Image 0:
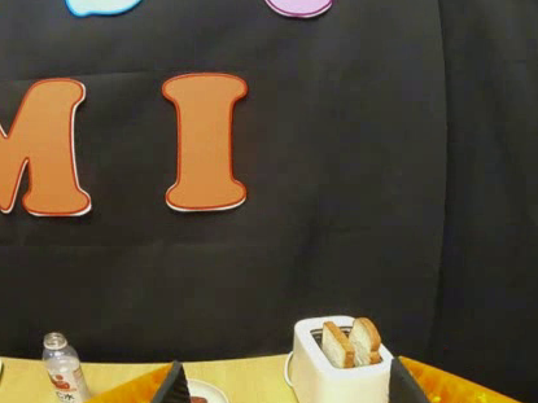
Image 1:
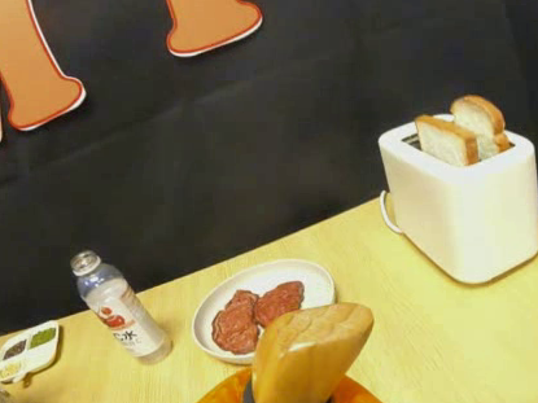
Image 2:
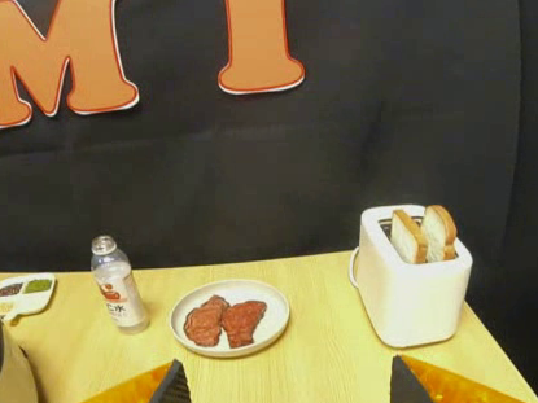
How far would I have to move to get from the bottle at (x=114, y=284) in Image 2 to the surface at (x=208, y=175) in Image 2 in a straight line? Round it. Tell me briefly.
Somewhere around 32 cm.
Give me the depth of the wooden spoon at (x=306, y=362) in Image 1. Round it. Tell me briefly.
About 10 cm.
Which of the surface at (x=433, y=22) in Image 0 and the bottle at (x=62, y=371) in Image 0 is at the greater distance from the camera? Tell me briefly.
The surface at (x=433, y=22) in Image 0.
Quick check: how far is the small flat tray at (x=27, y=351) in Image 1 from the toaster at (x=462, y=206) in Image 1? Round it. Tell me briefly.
I get 76 cm.
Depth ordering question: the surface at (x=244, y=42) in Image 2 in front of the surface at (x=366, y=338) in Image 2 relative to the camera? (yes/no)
No.
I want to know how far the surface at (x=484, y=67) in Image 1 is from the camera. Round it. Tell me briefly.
69 cm from the camera.
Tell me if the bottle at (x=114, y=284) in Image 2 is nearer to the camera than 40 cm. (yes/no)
No.
